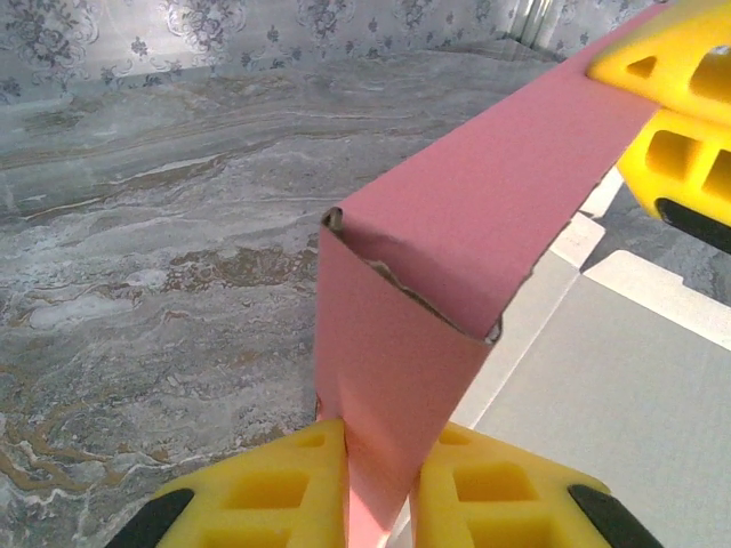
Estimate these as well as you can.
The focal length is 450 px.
depth to pixel (7, 403):
16 centimetres
pixel (553, 363) vs pixel (690, 59) nearer:
Pixel (690, 59)
pixel (73, 247) camera distance:
22 centimetres
pixel (33, 142) camera distance:
27 centimetres
foreground pick, pixel (629, 45) vs pixel (402, 105):
Pixel (629, 45)
pixel (73, 247) / pixel (402, 105) distance:
27 centimetres
est. distance pixel (629, 45) to pixel (553, 363):
15 centimetres
